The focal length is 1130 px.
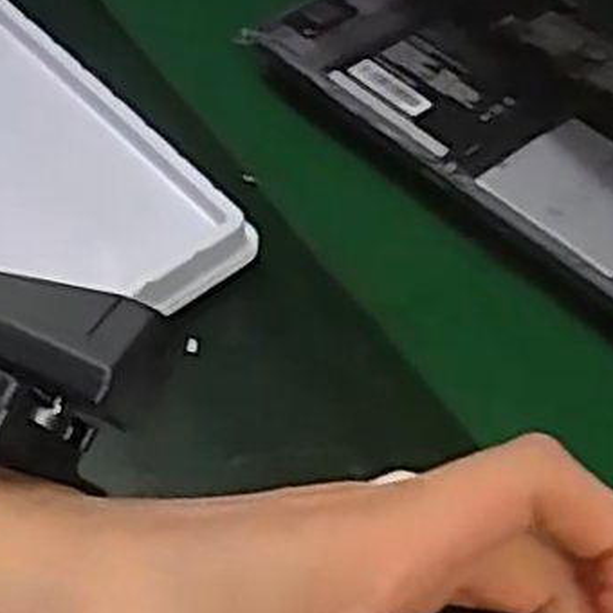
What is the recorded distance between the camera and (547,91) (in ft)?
1.772

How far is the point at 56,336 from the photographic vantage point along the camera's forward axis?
0.911 ft

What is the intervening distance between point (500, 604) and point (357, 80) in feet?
1.038

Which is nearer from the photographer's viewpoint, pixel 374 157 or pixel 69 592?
pixel 69 592

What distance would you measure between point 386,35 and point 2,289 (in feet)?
1.066

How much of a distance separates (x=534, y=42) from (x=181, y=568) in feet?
1.308

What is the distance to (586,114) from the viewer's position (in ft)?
1.750

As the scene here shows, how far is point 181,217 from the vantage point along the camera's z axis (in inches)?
18.32

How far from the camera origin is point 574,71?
0.561 m

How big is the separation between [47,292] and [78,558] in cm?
6.7

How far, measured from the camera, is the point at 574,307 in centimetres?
47.6

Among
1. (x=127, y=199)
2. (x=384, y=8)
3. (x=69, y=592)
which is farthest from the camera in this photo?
(x=384, y=8)

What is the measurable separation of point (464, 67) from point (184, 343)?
0.209 meters

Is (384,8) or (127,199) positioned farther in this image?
(384,8)

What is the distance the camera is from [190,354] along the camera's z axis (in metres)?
0.449

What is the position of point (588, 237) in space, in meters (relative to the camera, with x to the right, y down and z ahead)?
(0.118, -0.030, 0.482)

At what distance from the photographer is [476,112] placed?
0.531m

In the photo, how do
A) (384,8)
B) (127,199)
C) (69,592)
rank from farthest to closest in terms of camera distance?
(384,8)
(127,199)
(69,592)

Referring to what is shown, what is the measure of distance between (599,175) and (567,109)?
0.139 feet

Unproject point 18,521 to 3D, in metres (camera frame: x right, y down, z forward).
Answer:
(-0.068, 0.051, 0.269)

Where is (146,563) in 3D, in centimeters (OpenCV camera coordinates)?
(-3.5, 5.6, 25.3)

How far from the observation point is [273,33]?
55.0 cm

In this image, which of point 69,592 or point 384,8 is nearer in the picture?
point 69,592
